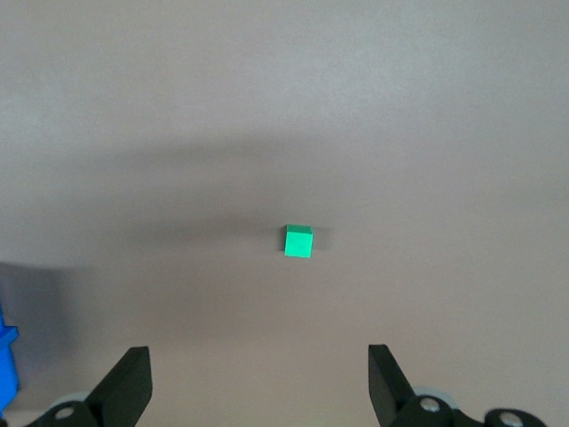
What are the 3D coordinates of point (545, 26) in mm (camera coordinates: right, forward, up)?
(328, 462, 236)

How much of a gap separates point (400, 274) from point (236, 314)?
26.0 centimetres

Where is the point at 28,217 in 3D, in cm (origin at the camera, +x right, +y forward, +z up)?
(-38.1, 54.3, -0.6)

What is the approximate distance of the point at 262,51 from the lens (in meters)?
0.48

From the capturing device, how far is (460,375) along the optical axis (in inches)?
23.75

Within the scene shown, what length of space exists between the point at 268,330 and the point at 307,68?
1.293 ft

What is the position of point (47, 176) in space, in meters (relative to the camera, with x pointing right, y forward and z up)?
(-0.341, 0.526, 0.053)

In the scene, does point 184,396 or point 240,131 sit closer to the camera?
point 240,131

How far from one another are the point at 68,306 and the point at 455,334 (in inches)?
24.33

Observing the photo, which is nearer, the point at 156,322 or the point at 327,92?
the point at 327,92

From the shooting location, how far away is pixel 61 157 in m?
0.52

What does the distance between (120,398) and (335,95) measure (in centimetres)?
44.5

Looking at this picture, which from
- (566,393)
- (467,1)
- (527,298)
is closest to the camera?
(467,1)

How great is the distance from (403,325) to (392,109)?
331 millimetres

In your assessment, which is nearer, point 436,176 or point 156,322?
point 436,176

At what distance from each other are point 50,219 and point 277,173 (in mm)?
344

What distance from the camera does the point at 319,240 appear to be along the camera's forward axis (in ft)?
1.79

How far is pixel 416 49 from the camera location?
0.47 meters

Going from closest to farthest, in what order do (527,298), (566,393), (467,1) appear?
1. (467,1)
2. (527,298)
3. (566,393)

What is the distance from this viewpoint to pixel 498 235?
53.7 centimetres

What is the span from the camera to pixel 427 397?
107 millimetres

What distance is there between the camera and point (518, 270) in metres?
0.55

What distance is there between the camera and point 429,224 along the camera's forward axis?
0.54m
